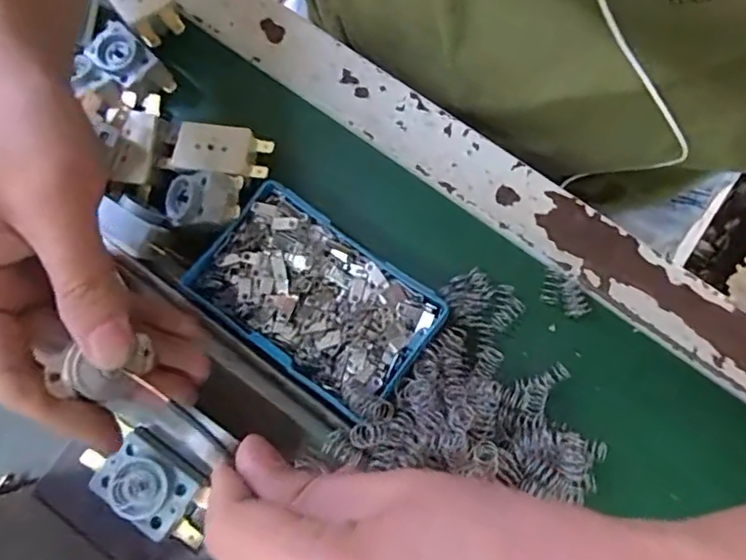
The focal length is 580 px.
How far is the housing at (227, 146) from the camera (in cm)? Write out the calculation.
Opposite edges: (175, 142), (272, 152)
Physical size: about 5.2 cm
Apparent size = sqrt((272 - 175)^2 + (152 - 142)^2) = 98 px
Distance = focal length * physical size / apparent size = 580 * 5.2 / 98 = 30.8 cm
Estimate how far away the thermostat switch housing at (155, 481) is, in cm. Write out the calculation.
Opposite edges: (95, 467), (200, 543)
Physical size: about 5.2 cm
Apparent size = sqrt((200 - 95)^2 + (543 - 467)^2) = 130 px
Distance = focal length * physical size / apparent size = 580 * 5.2 / 130 = 23.2 cm
